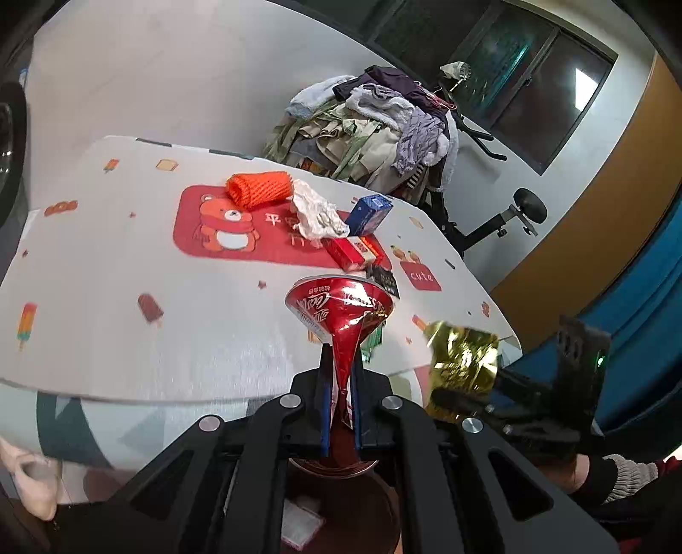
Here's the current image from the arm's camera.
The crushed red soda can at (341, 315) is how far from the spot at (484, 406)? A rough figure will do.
Approximately 15 cm.
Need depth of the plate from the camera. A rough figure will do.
Not in the image.
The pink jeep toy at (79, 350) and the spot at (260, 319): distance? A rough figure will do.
Not in frame.
